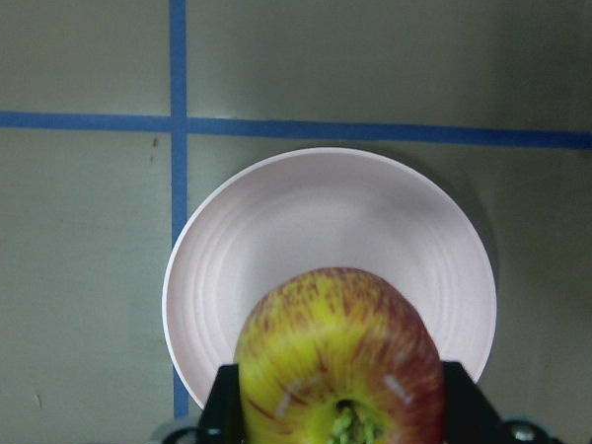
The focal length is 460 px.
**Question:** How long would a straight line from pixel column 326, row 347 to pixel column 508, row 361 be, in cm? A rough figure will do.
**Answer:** Approximately 23 cm.

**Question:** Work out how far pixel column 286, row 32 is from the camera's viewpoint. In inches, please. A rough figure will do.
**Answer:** I'd say 11 in.

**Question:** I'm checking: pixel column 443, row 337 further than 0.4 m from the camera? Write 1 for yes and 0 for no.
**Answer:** 0

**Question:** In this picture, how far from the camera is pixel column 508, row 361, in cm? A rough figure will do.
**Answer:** It's 30 cm away.

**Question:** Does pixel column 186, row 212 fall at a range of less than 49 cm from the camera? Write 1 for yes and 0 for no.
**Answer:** 1

